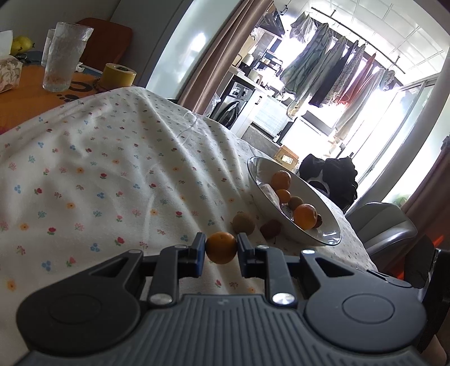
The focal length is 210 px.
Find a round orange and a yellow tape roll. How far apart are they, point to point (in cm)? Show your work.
Round orange: at (280, 181), depth ≈ 36.6 cm
Yellow tape roll: at (116, 75), depth ≈ 35.8 cm
Gap in the image plane ≈ 40.1 cm
Depth gap = 36.6 - 35.8 = 0.8 cm
Straight-line distance = √(gap in the image plane² + depth gap²) = √(40.1² + 0.8²) = 40.1 cm
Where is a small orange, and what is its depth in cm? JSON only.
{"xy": [305, 214], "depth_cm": 30.0}
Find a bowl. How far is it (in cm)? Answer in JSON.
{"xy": [261, 168], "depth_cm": 36.5}
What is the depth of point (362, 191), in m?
1.298
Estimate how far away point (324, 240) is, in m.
0.301
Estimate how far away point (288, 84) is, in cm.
188.1
